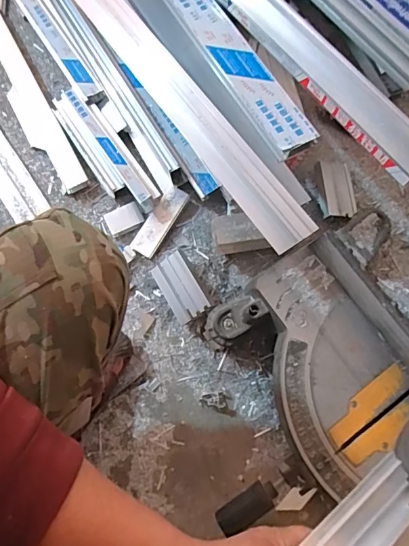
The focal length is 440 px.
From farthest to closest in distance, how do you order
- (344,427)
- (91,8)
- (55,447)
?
(91,8)
(344,427)
(55,447)

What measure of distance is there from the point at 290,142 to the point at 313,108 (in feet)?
1.018

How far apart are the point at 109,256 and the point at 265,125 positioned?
1.158 ft

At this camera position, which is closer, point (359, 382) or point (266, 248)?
point (359, 382)

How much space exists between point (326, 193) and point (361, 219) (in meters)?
0.088

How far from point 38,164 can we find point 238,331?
0.494 meters

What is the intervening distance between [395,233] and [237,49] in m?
0.432

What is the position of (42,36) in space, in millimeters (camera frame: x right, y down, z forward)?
(-335, -488, 853)

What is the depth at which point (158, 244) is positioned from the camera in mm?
780

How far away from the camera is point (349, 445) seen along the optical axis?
60.4cm

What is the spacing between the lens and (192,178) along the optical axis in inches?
31.15

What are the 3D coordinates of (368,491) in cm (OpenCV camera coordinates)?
(14.4, 19.0, 41.0)

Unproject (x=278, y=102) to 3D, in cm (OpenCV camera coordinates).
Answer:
(10.7, -24.5, 61.7)

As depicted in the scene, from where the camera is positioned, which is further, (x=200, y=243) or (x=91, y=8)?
(x=91, y=8)

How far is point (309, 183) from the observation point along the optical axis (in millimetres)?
837

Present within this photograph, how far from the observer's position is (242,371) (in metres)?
0.745

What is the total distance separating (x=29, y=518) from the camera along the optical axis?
11.56 inches

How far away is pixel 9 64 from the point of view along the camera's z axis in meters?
1.193

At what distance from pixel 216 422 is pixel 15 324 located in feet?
1.554

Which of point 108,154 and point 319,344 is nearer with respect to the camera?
point 319,344

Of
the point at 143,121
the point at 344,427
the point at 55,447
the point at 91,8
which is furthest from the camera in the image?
the point at 91,8

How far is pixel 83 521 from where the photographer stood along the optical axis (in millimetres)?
308

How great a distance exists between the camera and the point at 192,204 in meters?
0.813
